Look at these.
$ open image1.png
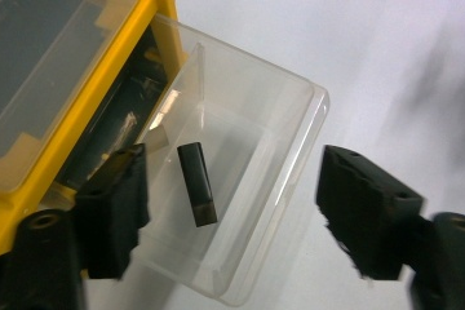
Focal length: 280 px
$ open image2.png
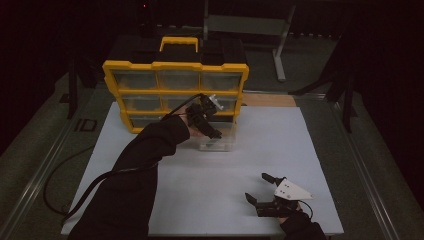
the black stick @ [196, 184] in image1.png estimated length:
6 centimetres
